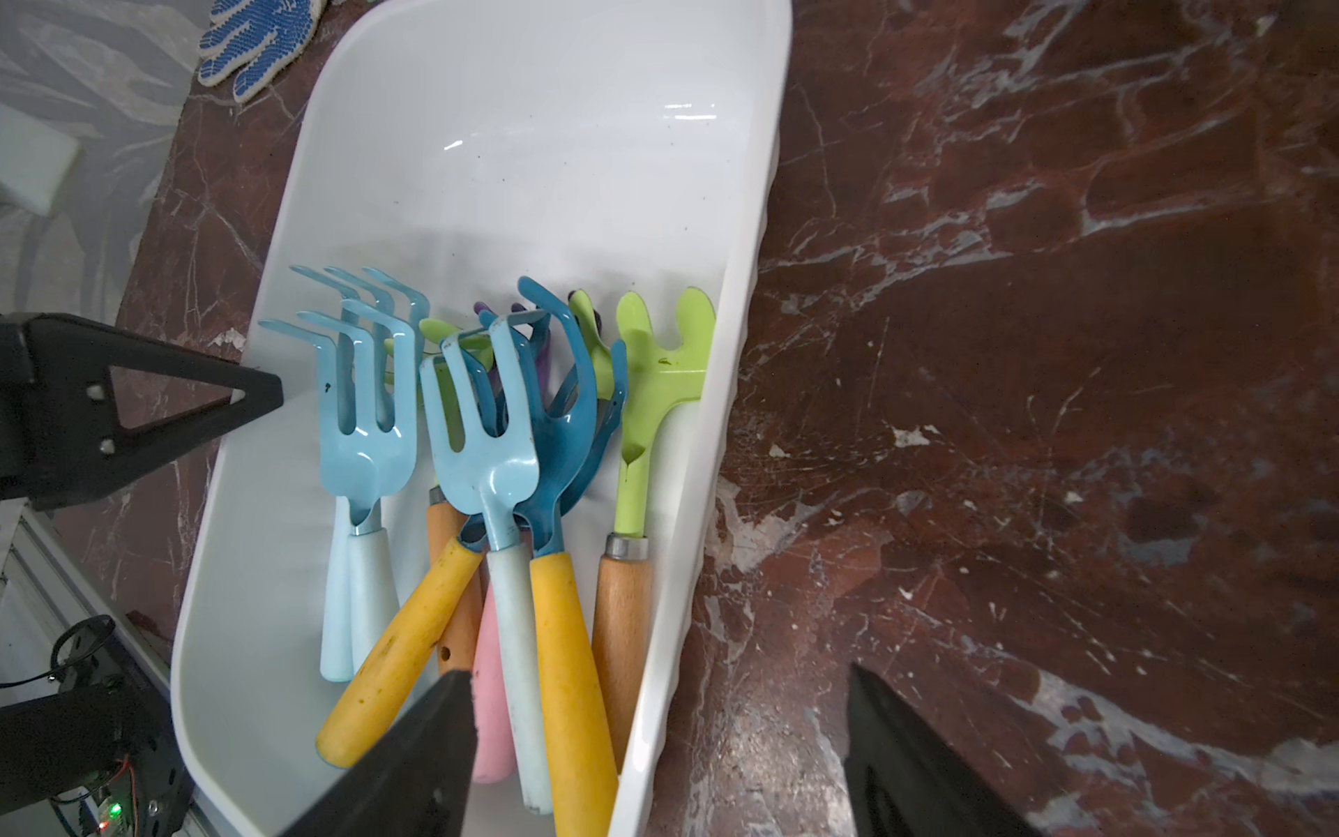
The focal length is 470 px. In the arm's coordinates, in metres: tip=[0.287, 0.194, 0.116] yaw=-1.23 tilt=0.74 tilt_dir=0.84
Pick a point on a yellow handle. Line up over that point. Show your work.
Yellow handle: at (583, 774)
Where the gripper would land: (763, 597)
Gap right in the image ≈ -0.054 m
Gap up in the image ≈ -0.052 m
Image right, in the arm's axes = (cos(yaw), sin(yaw)) = (cos(-1.23), sin(-1.23)) = (0.334, -0.942)
Image up, in the arm's axes = (-sin(yaw), cos(yaw)) = (0.942, 0.334)
Move = gap right × image right + gap up × image up = -0.054 × (0.334, -0.942) + (-0.052) × (0.942, 0.334) = (-0.067, 0.033) m
New position = tip + move = (0.287, 0.194) + (-0.067, 0.033) = (0.220, 0.227) m
Distance to move = √((-0.067)² + 0.033²) = 0.075 m
Already lined up (within 0.02 m)? 0.075 ≥ 0.02, so no
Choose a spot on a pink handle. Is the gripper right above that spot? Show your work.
Pink handle: at (495, 757)
Where the gripper would land: (763, 597)
Gap right in the image ≈ -0.114 m
Gap up in the image ≈ -0.067 m
Image right, in the arm's axes = (cos(yaw), sin(yaw)) = (cos(-1.23), sin(-1.23)) = (0.334, -0.942)
Image up, in the arm's axes = (-sin(yaw), cos(yaw)) = (0.942, 0.334)
Move = gap right × image right + gap up × image up = -0.114 × (0.334, -0.942) + (-0.067) × (0.942, 0.334) = (-0.101, 0.085) m
New position = tip + move = (0.287, 0.194) + (-0.101, 0.085) = (0.186, 0.279) m
Distance to move = √((-0.101)² + 0.085²) = 0.132 m
Lined up (within 0.02 m)? 0.132 ≥ 0.02, so no
